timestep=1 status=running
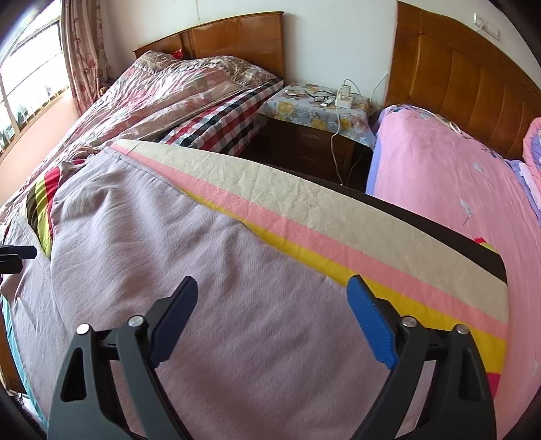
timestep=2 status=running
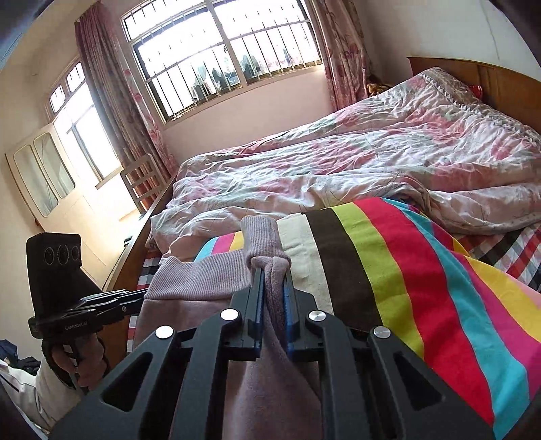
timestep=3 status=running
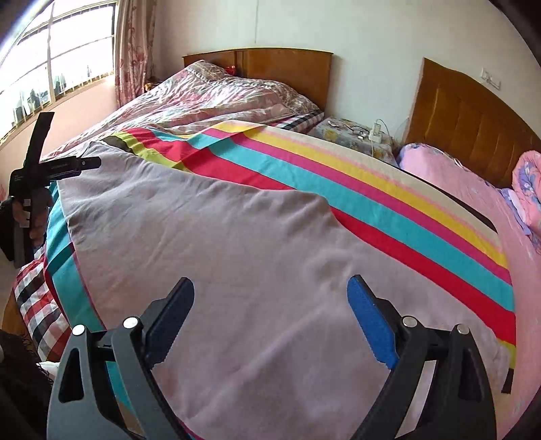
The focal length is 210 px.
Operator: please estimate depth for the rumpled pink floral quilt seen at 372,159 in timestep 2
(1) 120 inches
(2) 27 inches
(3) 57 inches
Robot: 2
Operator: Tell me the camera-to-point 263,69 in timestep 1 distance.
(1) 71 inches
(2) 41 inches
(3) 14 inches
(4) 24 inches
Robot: 2
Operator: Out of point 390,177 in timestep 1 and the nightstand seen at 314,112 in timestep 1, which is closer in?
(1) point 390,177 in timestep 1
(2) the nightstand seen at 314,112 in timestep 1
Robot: 1
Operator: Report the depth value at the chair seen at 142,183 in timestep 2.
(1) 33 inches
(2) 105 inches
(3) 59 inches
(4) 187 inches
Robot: 3
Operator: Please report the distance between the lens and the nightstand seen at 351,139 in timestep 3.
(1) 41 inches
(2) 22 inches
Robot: 1
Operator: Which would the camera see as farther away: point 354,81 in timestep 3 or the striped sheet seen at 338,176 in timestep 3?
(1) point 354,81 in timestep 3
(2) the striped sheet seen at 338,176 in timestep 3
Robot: 1
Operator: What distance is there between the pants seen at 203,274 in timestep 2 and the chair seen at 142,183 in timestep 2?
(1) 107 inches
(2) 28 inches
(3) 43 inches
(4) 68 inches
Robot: 4
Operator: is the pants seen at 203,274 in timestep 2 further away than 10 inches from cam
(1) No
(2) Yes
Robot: 1
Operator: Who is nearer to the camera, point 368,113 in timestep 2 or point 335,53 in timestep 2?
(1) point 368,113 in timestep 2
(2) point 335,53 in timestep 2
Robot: 1
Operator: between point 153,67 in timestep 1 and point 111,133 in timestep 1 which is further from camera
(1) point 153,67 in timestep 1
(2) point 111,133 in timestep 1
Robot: 1
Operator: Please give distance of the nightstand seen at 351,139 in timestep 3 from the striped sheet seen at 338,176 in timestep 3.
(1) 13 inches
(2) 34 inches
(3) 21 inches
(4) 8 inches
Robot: 2
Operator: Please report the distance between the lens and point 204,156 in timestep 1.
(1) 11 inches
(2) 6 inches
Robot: 1
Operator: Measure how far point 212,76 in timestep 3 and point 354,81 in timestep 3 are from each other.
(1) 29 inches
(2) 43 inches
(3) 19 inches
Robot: 2
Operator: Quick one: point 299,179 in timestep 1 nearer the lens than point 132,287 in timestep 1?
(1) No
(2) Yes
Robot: 1
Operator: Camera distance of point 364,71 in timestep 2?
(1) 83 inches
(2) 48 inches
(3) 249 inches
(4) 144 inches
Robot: 2
